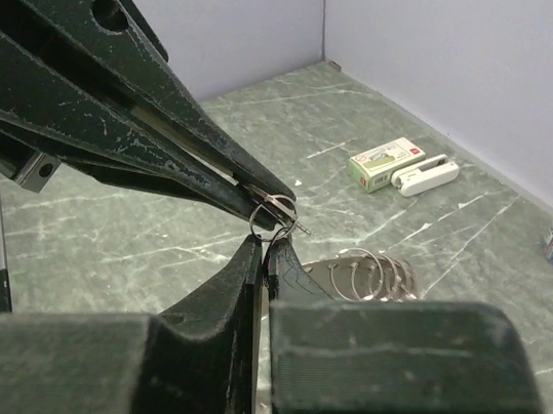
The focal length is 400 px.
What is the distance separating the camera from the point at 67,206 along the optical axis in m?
0.652

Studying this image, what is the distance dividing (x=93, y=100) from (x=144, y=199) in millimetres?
569

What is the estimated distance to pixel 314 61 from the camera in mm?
964

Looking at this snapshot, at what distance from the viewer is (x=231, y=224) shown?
1.973 feet

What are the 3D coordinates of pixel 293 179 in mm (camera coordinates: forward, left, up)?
(661, -29, 45)

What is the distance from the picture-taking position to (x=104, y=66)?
10.6 cm

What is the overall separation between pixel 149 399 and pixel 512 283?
566mm

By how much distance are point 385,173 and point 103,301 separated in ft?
1.429

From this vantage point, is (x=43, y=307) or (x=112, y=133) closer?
(x=112, y=133)

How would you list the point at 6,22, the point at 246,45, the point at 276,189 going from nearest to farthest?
1. the point at 6,22
2. the point at 276,189
3. the point at 246,45

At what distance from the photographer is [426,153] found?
2.248 ft

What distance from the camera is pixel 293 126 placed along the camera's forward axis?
0.764m

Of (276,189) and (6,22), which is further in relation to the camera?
(276,189)

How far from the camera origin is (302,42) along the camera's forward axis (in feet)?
2.997

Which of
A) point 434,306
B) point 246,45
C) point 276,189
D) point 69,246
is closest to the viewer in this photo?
point 434,306

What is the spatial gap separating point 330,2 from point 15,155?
0.856 metres

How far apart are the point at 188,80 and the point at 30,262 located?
0.455m

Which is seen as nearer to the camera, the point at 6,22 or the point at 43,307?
the point at 6,22

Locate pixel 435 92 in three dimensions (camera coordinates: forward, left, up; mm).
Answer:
(711, -286, 206)

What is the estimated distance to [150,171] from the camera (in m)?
0.119

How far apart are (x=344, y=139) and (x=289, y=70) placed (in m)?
0.309

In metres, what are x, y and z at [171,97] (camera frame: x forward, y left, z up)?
(0.115, 0.030, 0.031)

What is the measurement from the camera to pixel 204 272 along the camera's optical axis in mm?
546
